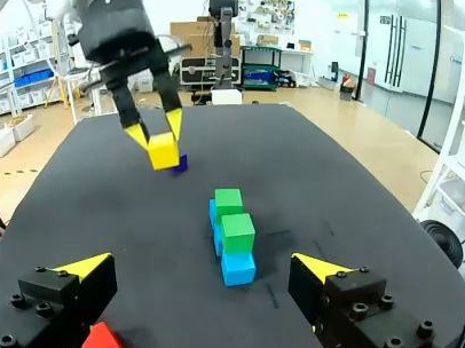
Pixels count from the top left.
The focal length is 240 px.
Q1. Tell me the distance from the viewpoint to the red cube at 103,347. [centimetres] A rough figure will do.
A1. 15 centimetres

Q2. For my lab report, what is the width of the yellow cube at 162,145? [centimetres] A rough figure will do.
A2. 3 centimetres

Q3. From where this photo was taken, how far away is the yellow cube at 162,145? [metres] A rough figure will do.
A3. 0.26 metres

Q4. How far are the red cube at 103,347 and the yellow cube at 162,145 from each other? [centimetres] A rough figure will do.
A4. 21 centimetres

